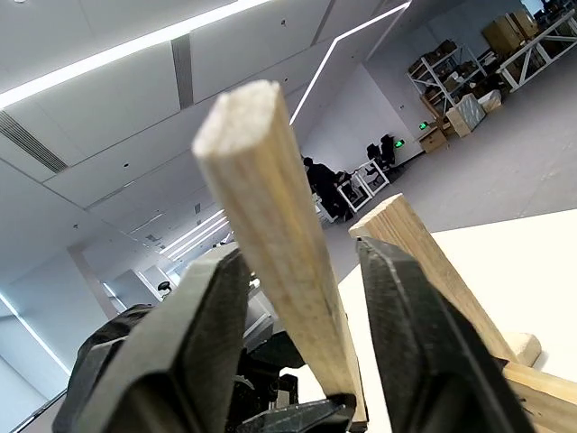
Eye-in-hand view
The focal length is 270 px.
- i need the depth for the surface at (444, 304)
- 63 mm.
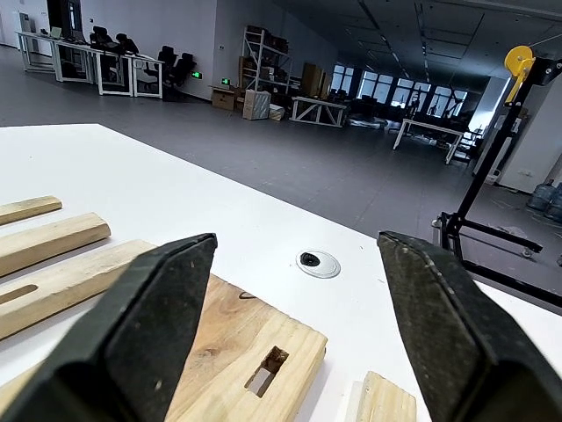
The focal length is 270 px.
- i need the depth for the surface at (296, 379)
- 182 mm.
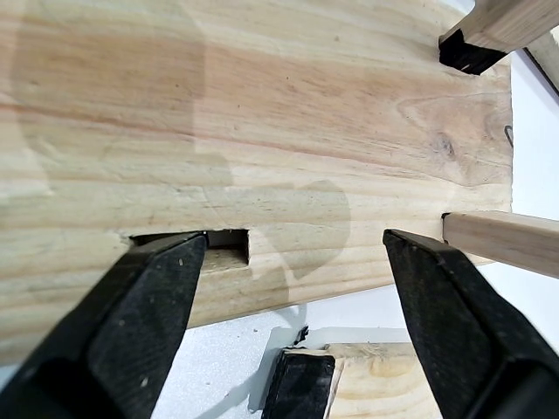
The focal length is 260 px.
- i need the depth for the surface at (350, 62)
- 126 mm.
